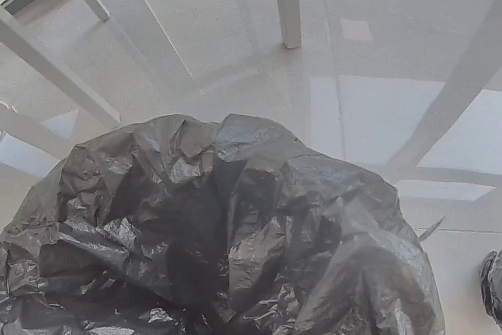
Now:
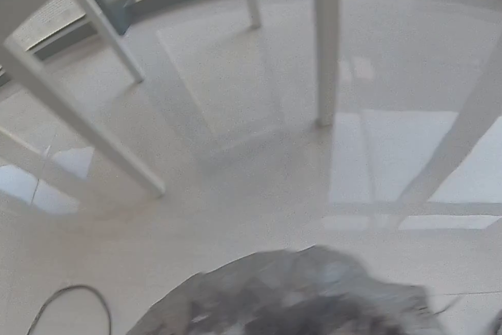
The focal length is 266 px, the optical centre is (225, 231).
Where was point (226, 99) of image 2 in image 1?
[190, 29]
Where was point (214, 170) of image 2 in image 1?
[171, 97]
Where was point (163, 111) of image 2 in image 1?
[126, 45]
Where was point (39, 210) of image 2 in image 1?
[3, 157]
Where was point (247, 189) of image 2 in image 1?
[204, 114]
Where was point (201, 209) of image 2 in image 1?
hidden
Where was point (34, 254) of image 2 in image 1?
out of view
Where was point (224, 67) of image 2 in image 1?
[191, 0]
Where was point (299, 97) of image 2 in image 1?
[266, 23]
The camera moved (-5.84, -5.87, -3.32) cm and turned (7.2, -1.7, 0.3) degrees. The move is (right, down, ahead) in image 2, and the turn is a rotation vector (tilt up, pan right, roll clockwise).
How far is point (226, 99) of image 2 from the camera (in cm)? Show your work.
Same point in image 1: (190, 29)
Lens distortion: too large to triangulate
Depth ≈ 51.6 cm
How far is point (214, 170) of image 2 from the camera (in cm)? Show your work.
Same point in image 1: (171, 97)
Lens distortion: too large to triangulate
Depth ≈ 47.3 cm
